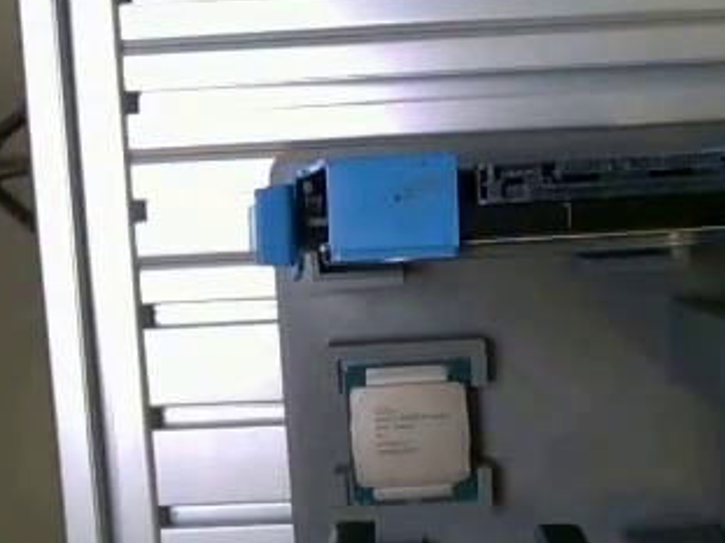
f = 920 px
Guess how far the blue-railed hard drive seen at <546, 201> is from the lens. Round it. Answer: 18cm
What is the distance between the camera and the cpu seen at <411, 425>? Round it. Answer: 32cm
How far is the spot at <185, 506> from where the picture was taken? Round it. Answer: 35cm
